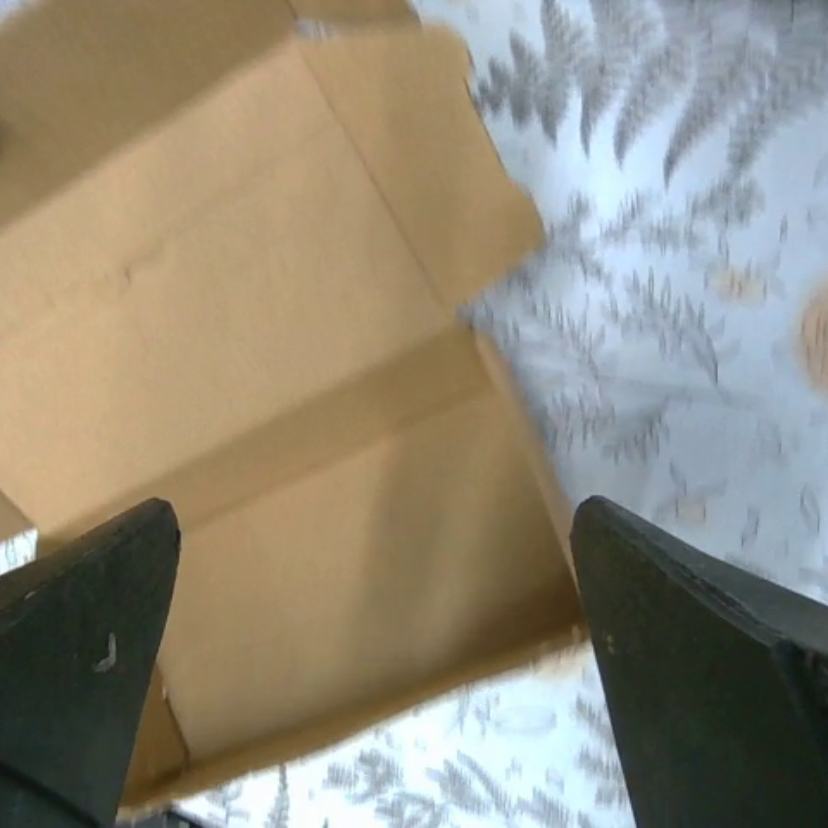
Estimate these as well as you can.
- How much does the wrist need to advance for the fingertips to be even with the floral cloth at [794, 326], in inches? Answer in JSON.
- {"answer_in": 3.8}
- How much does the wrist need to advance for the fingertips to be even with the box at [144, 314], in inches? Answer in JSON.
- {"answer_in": 3.6}
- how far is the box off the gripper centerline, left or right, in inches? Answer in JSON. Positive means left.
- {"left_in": 2.8}
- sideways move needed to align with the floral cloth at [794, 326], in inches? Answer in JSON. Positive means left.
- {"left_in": -5.3}
